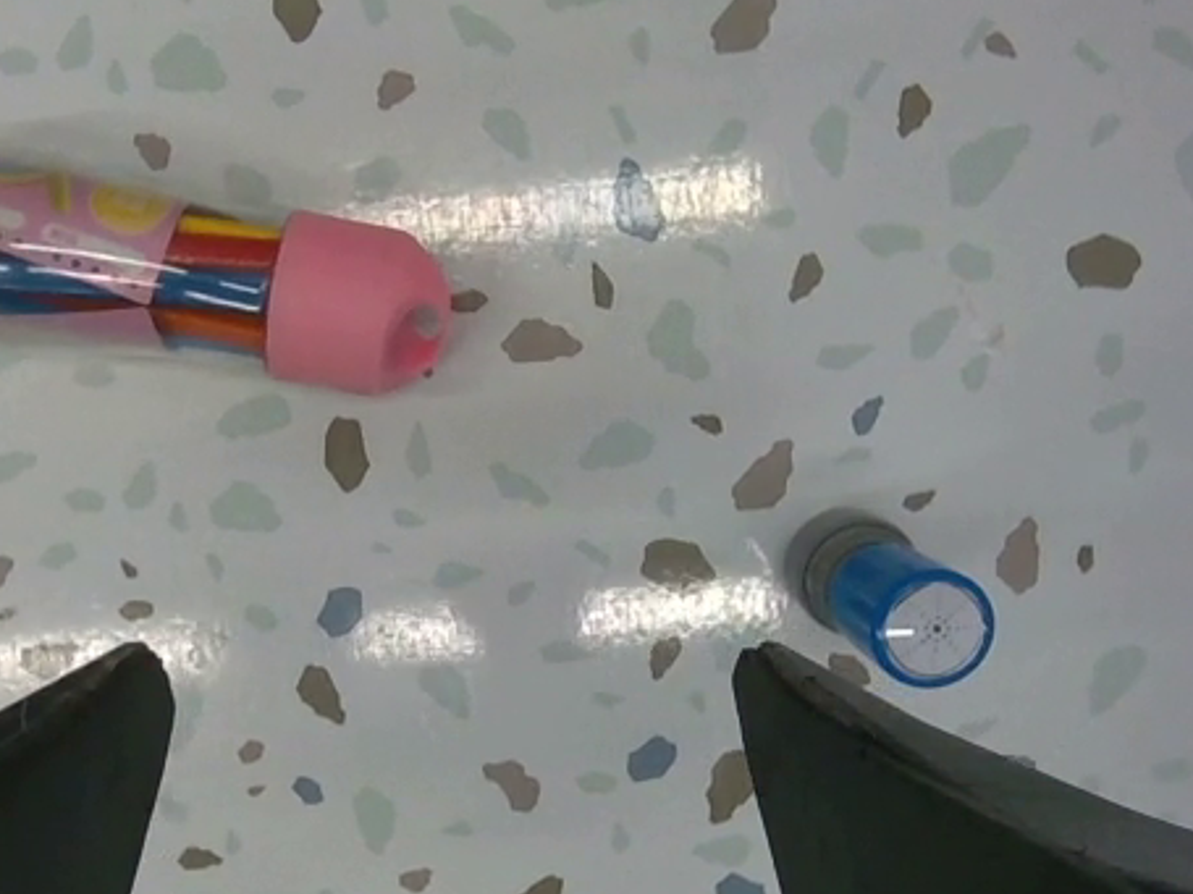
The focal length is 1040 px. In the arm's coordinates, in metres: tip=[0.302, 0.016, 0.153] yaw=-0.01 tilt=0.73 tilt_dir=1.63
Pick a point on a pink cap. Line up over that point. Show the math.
Pink cap: at (360, 300)
Where the gripper would land: (489, 530)
Gap right in the image: about -0.028 m
Gap up in the image: about 0.060 m
Image right, in the arm's axes = (cos(yaw), sin(yaw)) = (cos(-0.01), sin(-0.01)) = (1.000, -0.010)
Image up, in the arm's axes = (-sin(yaw), cos(yaw)) = (0.010, 1.000)
Move = gap right * image right + gap up * image up = -0.028 * (1.000, -0.010) + 0.060 * (0.010, 1.000) = (-0.027, 0.060) m
New position = tip + move = (0.302, 0.016) + (-0.027, 0.060) = (0.275, 0.076) m
Distance to move = sqrt((-0.027)^2 + 0.060^2) = 0.066 m
Lined up before moving (within 0.02 m)? 0.066 >= 0.02, so no
